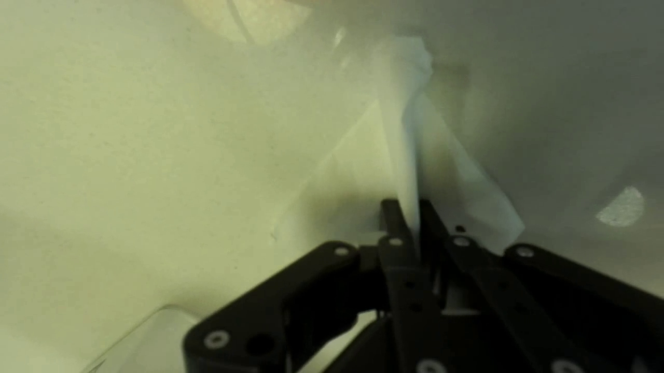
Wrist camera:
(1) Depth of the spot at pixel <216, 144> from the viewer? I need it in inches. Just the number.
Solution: 6.2
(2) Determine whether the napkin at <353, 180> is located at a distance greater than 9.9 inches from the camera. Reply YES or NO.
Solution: NO
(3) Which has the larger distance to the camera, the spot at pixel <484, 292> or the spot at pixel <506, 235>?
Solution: spot at pixel <506, 235>
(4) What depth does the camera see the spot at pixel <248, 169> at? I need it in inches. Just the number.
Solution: 6.4
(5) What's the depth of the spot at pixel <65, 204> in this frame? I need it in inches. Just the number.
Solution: 6.8
